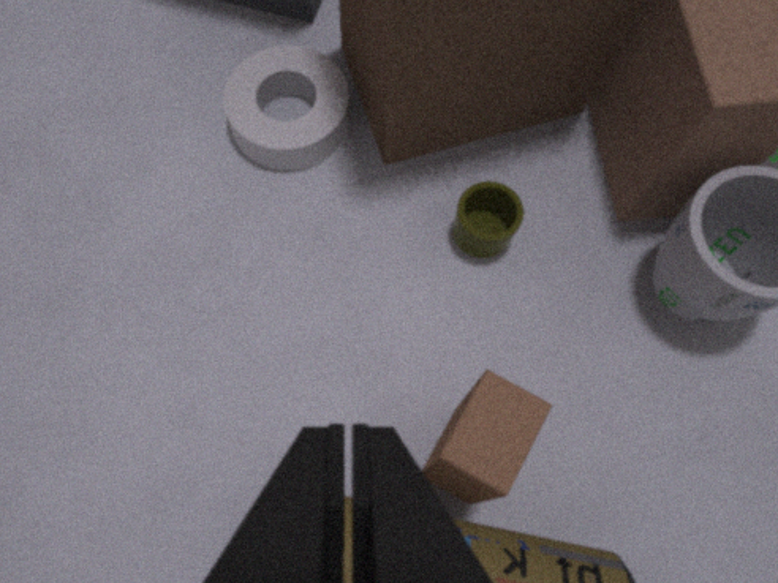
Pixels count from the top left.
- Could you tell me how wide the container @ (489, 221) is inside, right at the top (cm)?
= 2.6
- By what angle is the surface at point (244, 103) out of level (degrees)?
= 0
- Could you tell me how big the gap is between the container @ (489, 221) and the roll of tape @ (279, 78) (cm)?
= 7.5
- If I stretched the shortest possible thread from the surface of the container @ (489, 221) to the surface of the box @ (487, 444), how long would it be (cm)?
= 7.8
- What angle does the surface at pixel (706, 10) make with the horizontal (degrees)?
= 0
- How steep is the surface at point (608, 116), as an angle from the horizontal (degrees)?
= 90
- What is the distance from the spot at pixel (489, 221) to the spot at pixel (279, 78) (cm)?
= 13.7
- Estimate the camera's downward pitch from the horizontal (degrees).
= 68
